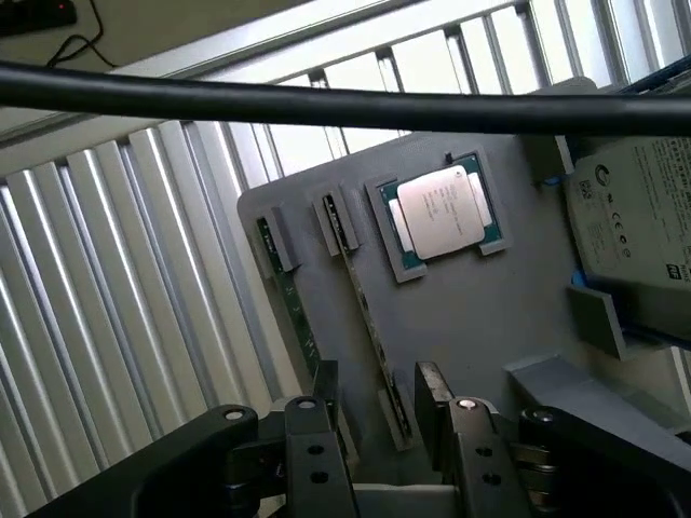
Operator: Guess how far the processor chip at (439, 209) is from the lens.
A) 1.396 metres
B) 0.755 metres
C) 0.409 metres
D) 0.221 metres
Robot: D
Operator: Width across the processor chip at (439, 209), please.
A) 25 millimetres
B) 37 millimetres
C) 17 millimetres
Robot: B
